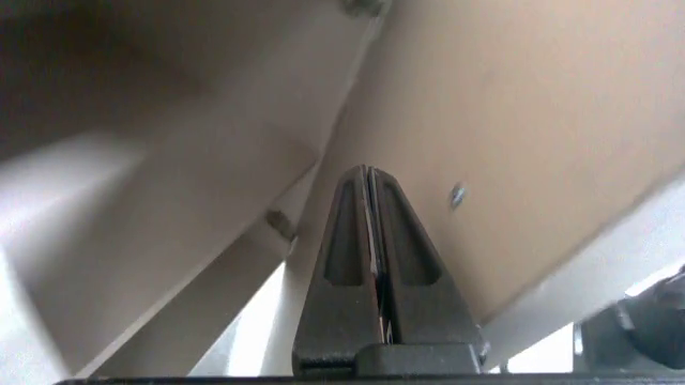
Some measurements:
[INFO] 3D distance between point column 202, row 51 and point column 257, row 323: 0.492 m
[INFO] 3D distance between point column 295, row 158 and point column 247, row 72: 0.136 m
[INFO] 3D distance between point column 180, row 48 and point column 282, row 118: 0.173 m
